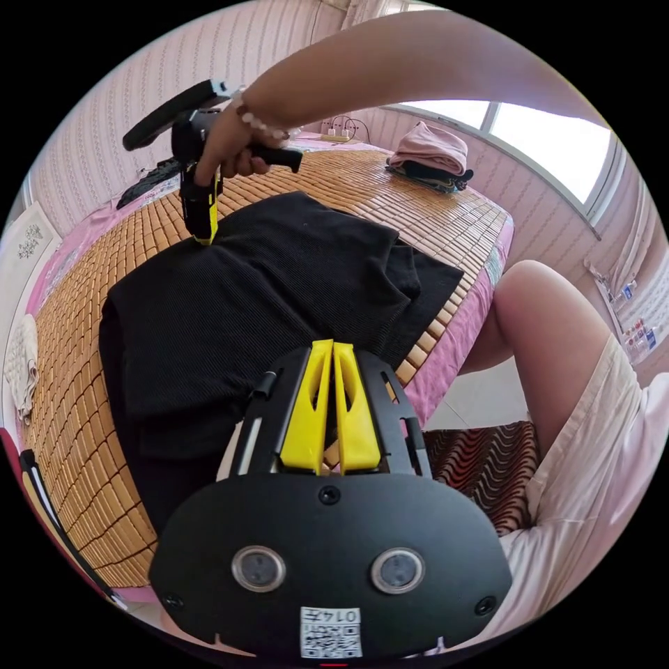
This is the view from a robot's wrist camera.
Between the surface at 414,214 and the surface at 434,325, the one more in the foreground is the surface at 434,325.
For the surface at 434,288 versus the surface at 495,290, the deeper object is the surface at 495,290.
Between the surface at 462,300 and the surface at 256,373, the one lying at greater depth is the surface at 462,300.
